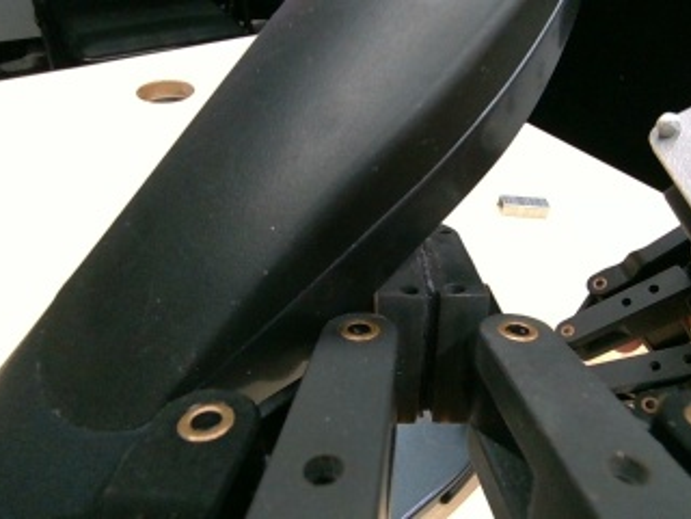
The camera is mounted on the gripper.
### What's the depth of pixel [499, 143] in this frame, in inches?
Maybe 3.2 inches.

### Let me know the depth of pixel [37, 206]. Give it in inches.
Roughly 12.1 inches.

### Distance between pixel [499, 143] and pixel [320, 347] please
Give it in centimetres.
Roughly 4.7 centimetres in a straight line.

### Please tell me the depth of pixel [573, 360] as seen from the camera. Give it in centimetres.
6.7 centimetres or so.

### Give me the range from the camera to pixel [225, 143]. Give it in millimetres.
83 millimetres.

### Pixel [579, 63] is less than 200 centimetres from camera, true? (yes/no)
yes

